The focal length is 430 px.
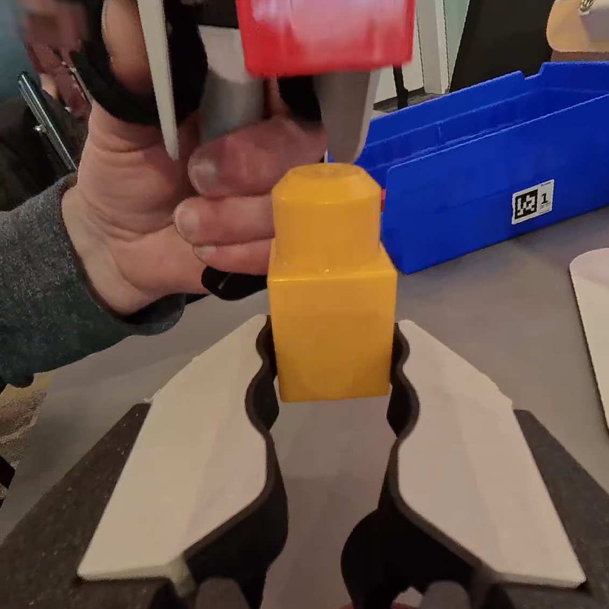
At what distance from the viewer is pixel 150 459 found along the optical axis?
0.254 ft

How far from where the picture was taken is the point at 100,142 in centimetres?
18.9

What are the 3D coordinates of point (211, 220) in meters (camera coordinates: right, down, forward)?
(-0.036, -0.030, 0.179)

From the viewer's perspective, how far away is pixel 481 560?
57 millimetres

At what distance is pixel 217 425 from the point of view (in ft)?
0.279

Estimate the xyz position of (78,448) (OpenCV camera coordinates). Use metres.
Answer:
(-0.172, 0.115, 0.332)

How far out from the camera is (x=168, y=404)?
0.297 feet

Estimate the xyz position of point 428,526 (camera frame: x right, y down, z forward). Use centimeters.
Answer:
(1.9, 3.5, 6.2)

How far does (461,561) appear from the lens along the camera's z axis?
58mm

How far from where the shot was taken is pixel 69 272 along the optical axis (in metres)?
0.244

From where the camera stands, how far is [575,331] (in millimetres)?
286

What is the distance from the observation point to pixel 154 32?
0.384ft
